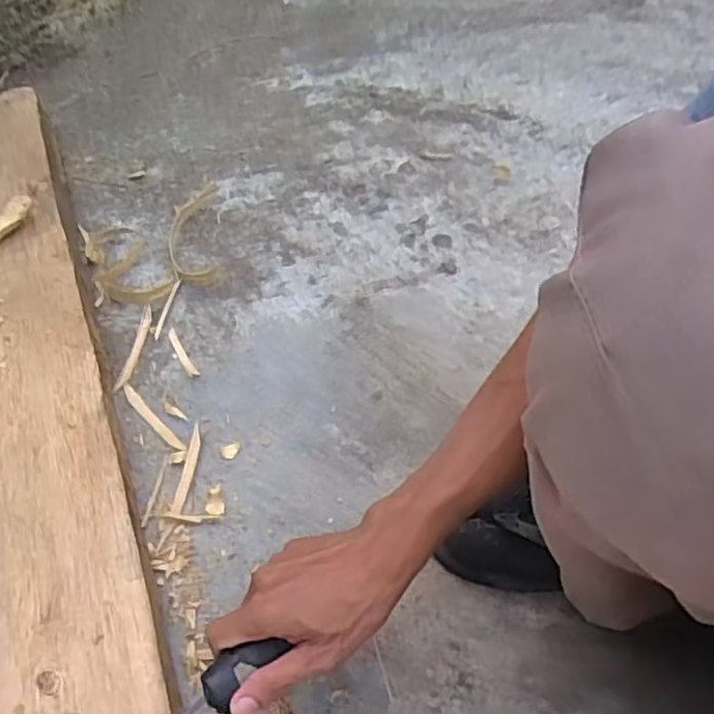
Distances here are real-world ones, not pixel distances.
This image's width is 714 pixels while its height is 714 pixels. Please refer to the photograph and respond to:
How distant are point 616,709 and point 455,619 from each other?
0.124 m

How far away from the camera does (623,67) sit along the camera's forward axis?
0.938m

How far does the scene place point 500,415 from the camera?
403 millimetres

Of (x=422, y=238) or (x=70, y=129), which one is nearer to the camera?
(x=422, y=238)

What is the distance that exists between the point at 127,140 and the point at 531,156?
18.85 inches

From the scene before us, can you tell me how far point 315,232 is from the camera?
0.752 meters

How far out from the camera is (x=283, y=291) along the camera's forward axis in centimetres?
70.1

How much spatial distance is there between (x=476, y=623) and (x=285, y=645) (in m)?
0.171

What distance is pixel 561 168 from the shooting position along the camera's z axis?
0.812 metres

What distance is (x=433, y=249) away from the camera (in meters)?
0.740

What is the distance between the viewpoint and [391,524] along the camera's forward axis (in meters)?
0.425

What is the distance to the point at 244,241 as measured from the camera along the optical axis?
73.8 centimetres

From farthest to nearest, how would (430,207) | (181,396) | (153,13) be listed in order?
1. (153,13)
2. (430,207)
3. (181,396)

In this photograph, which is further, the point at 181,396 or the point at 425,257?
the point at 425,257

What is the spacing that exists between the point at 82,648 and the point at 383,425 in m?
0.307

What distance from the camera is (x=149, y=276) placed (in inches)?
27.66

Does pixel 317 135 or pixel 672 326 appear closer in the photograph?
pixel 672 326

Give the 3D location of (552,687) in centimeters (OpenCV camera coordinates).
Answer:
(14.3, 24.2, 49.5)

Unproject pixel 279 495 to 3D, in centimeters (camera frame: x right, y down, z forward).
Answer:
(-6.7, 11.9, 57.4)

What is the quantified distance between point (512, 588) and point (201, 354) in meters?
0.349

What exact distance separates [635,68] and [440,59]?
0.250m

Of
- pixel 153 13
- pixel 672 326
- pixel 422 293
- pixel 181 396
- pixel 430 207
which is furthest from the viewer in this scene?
pixel 153 13

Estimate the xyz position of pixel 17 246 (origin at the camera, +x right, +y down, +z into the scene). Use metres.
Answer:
(-0.327, -0.107, 0.641)
